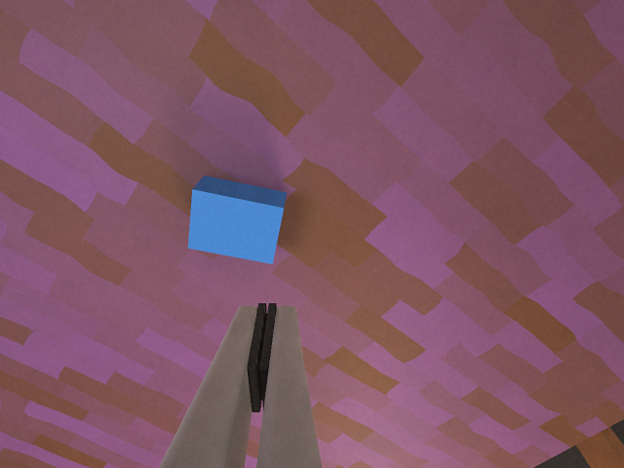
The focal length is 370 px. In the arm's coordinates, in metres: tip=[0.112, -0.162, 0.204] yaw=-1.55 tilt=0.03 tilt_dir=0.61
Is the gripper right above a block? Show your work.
Block: pixel (235, 219)
Going straight down, the gripper lands at: (293, 171)
Error right in the image ~ -0.031 m
Error up in the image ~ -0.020 m
Image right, in the arm's axes = (cos(yaw), sin(yaw)) = (cos(-1.55), sin(-1.55)) = (0.021, -1.000)
Image up, in the arm's axes = (-sin(yaw), cos(yaw)) = (1.000, 0.021)
Move = error right * image right + error up * image up = -0.031 * (0.021, -1.000) + (-0.020) * (1.000, 0.021) = (-0.021, 0.031) m
Target = tip + move = (0.112, -0.162) + (-0.021, 0.031) = (0.091, -0.131) m
Distance to move = sqrt((-0.021)**2 + 0.031**2) = 0.037 m
Lined up (within 0.02 m)? 0.037 >= 0.02, so no
